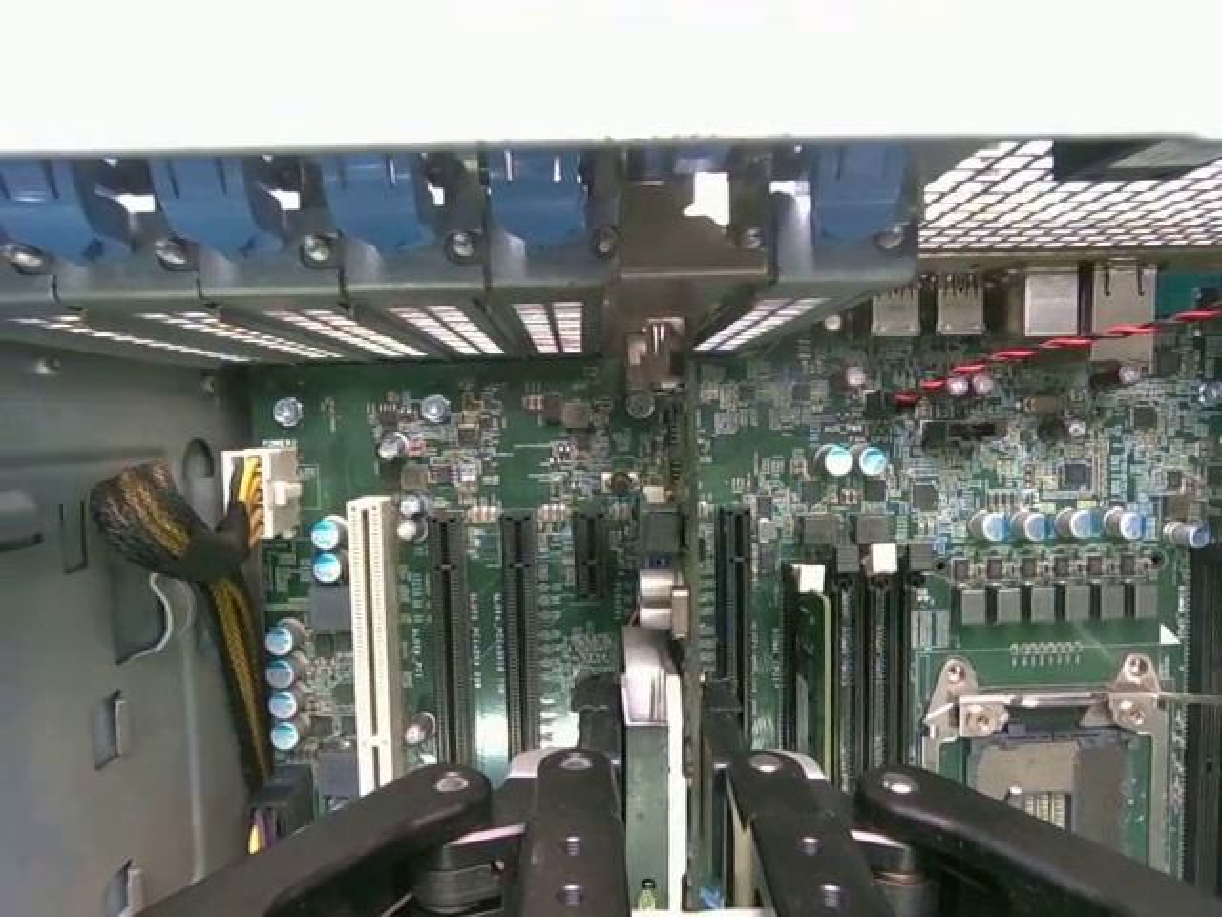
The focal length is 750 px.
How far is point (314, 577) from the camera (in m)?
0.215
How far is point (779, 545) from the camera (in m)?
0.220
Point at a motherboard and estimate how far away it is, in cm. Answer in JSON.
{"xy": [944, 543], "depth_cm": 22.2}
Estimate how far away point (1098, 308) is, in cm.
18.9
